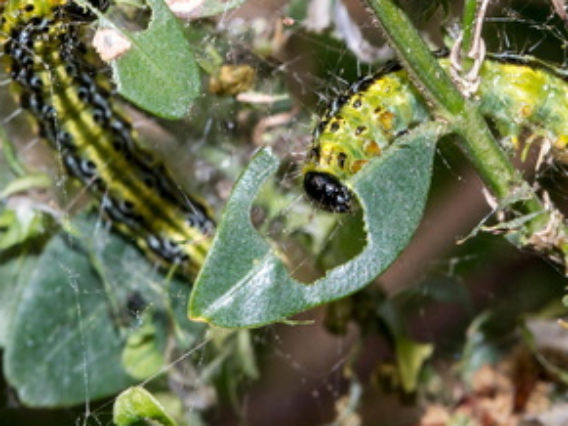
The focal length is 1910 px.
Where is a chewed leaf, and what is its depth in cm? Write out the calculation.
Location: (266, 276)
Edges: (188, 309), (432, 167)
Span in pixels = √((432 − 188)² + (309 − 167)²) = 282 px
True span ≈ 1.7 cm
Distance from the camera = focal length × true span ÷ span in pixels = 1910 × 1.7 ÷ 282 = 11.5 cm
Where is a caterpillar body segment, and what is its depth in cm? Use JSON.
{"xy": [522, 122], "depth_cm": 13.2}
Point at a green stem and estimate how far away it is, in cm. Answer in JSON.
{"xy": [481, 143], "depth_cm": 11.8}
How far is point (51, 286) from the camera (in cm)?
14.1
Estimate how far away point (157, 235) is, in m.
0.143
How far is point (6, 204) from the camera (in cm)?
14.1
